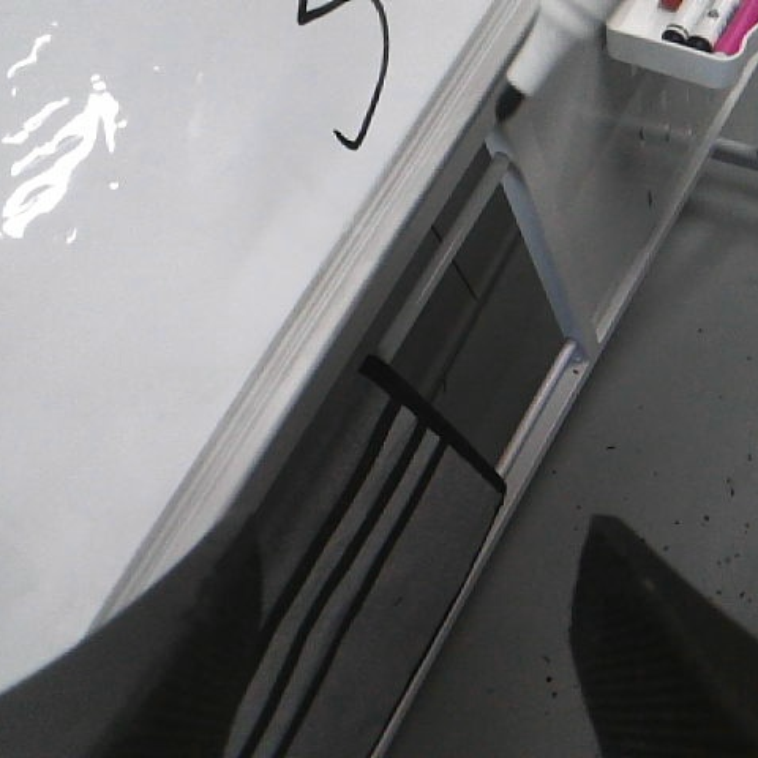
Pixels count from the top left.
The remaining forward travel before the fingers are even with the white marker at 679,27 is 39.7 cm.
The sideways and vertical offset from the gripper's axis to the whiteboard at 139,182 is 8.9 cm to the left and 3.2 cm up.
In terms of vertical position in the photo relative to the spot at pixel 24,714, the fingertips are further up.
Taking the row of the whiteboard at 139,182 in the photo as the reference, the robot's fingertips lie below it.
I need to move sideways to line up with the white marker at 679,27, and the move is 15.8 cm to the right.
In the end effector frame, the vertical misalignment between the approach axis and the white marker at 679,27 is 8.6 cm up.
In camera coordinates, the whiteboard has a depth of 25.7 cm.
